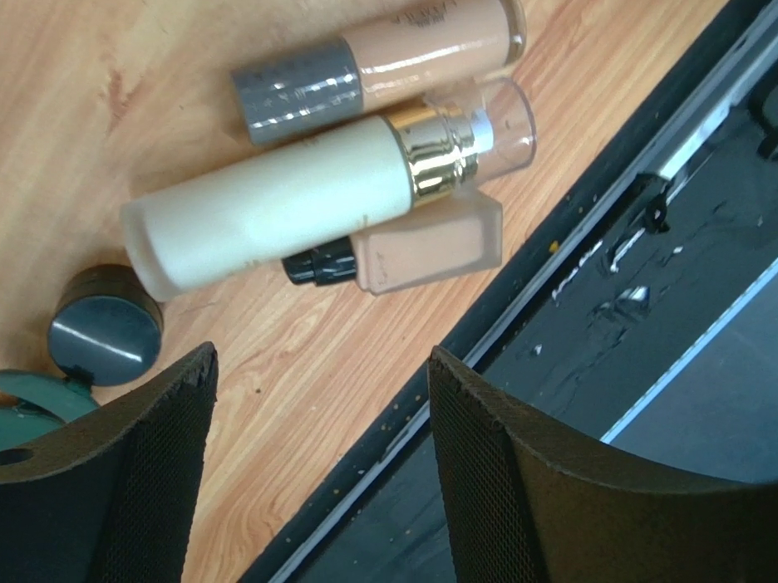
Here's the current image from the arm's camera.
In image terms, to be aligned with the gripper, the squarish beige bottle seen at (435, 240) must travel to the left.
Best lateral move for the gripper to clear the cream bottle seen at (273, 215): right.
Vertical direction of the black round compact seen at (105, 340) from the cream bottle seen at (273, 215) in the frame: down
